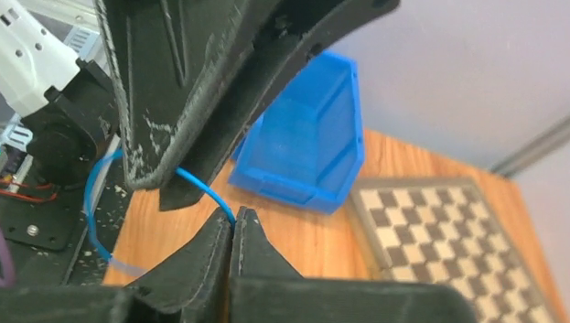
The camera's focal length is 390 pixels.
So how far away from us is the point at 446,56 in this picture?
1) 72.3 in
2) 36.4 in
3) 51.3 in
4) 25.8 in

4

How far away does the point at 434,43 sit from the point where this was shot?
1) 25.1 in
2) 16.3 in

1

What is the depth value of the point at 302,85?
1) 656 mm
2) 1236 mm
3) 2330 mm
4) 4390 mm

1

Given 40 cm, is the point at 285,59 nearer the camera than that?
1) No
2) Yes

2

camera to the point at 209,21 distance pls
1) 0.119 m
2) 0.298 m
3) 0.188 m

1

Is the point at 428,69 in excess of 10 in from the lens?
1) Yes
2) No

1

